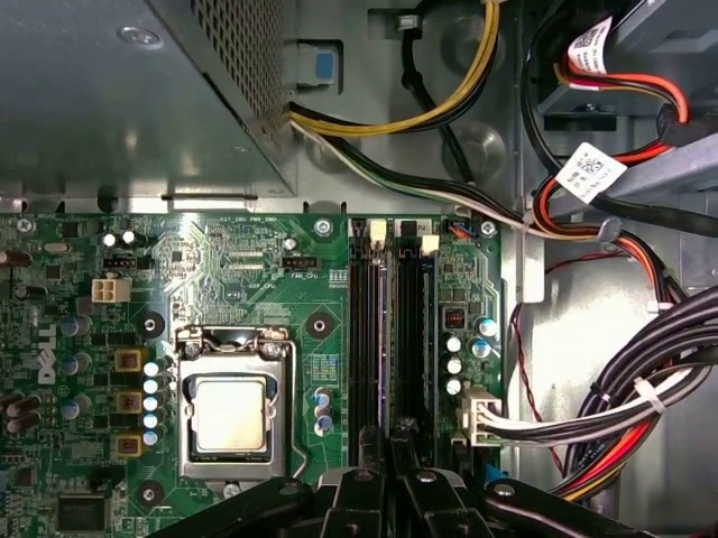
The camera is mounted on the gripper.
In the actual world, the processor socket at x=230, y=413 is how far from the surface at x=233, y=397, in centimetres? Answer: 0.7
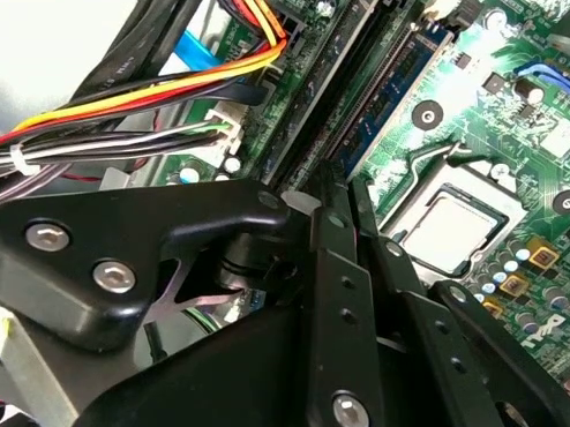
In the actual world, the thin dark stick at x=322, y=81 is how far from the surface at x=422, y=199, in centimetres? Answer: 7.1
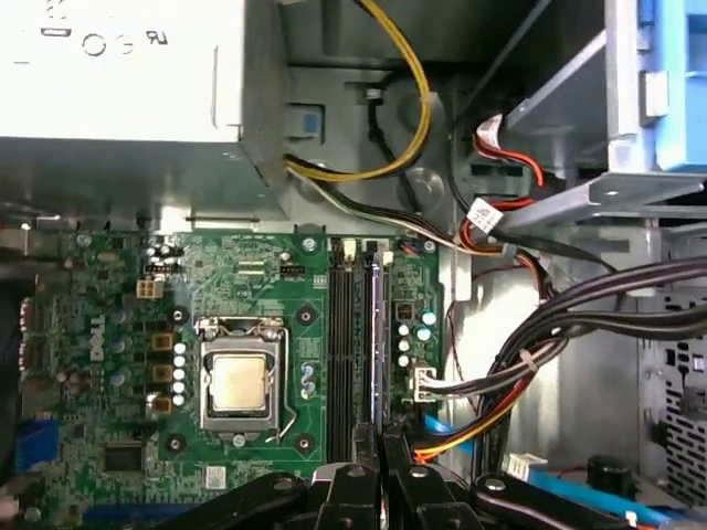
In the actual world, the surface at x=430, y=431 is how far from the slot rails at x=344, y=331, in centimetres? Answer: 7.3
